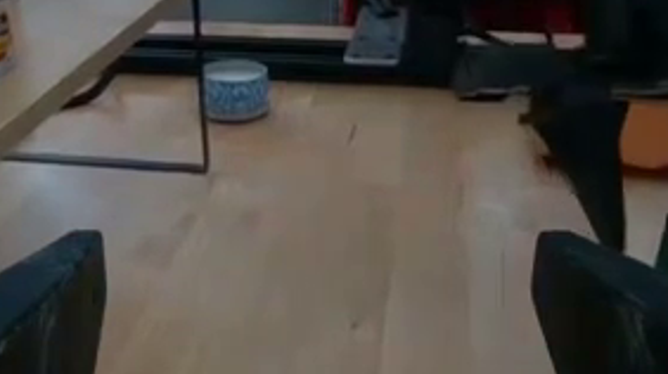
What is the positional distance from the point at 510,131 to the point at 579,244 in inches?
21.61

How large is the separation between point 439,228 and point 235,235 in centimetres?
13.2

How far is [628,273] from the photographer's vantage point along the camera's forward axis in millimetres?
94

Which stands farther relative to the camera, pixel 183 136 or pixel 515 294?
pixel 183 136

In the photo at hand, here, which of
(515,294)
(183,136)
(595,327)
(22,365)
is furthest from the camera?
(183,136)

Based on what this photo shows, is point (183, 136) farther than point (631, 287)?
Yes

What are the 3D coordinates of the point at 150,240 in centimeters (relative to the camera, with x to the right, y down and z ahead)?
(-12.0, 3.4, 49.1)

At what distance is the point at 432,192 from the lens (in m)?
0.55

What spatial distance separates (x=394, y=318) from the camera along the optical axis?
1.402 ft

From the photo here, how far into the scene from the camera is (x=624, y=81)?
1.201ft

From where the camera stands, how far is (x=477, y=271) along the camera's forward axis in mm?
467

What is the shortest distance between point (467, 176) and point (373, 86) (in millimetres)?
191

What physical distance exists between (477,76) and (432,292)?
0.474 ft

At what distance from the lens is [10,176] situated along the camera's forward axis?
56.5cm

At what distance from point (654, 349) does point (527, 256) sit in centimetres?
40.7

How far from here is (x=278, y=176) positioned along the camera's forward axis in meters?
0.57

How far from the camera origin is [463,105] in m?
0.69

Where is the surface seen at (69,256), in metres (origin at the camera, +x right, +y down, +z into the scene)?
(-0.033, 0.009, 0.093)

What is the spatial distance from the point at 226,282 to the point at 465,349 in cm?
14.0

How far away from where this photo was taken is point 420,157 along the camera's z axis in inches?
23.56

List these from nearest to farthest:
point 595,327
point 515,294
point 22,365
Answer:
point 22,365, point 595,327, point 515,294

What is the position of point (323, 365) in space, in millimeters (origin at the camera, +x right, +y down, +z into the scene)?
(-7, 89, 393)

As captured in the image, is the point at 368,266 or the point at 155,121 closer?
the point at 368,266
